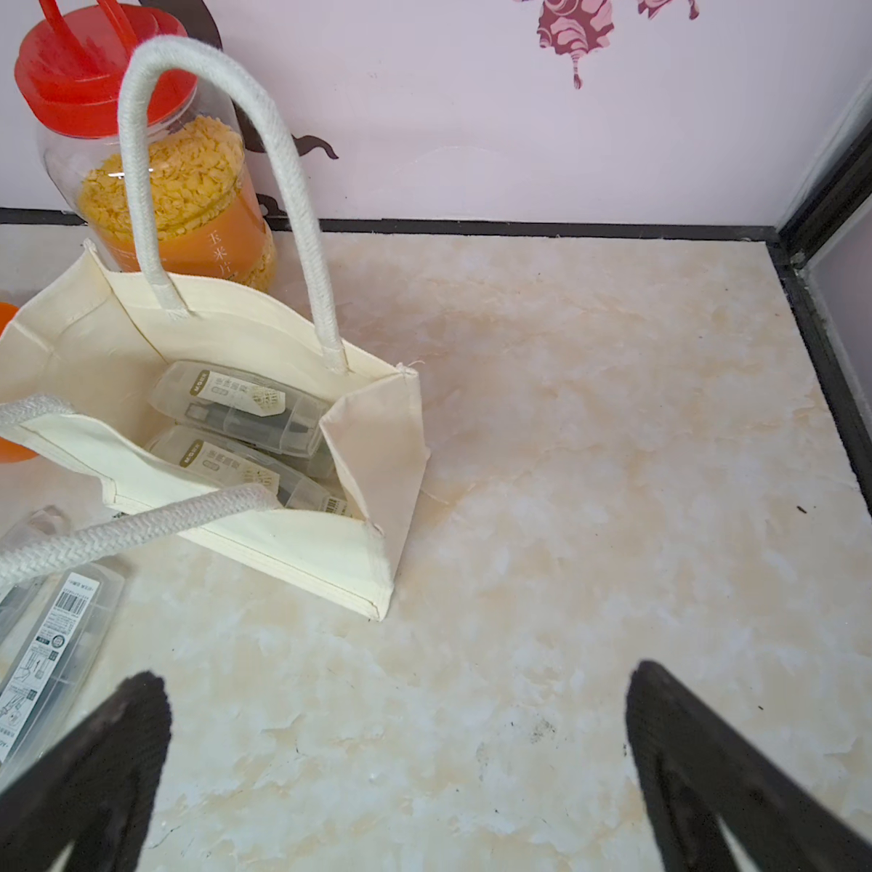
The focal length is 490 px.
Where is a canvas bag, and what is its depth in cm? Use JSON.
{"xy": [92, 340], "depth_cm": 32.2}
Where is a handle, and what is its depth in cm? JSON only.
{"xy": [170, 52], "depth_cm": 18.9}
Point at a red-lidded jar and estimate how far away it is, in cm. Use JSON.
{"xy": [73, 56], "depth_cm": 30.4}
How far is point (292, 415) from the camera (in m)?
0.352
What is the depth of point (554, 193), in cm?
51.9
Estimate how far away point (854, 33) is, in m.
0.398
